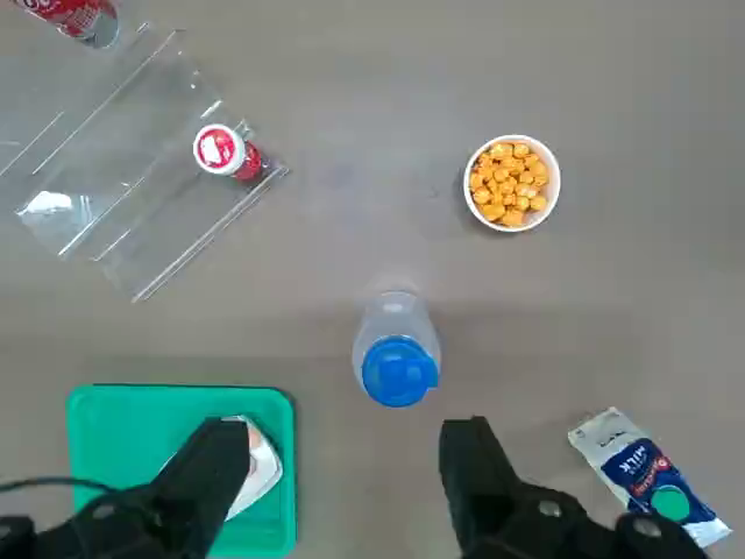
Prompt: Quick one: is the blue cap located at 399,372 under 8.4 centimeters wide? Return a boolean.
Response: True

